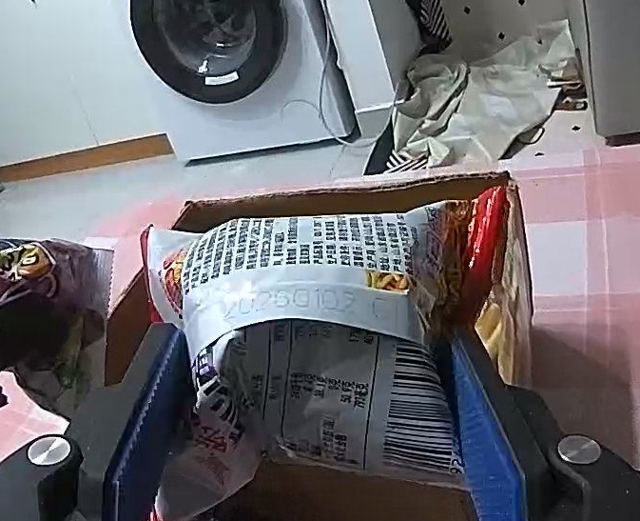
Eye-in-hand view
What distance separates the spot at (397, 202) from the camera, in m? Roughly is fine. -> Estimated at 0.34 meters.
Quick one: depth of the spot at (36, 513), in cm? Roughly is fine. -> It's about 7 centimeters away.
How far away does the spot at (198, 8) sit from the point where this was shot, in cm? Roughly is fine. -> Estimated at 198 centimeters.
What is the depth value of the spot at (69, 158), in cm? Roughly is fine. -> Its depth is about 269 centimeters.
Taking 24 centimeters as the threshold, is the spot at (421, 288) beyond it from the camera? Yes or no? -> no
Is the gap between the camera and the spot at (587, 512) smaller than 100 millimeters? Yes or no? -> yes
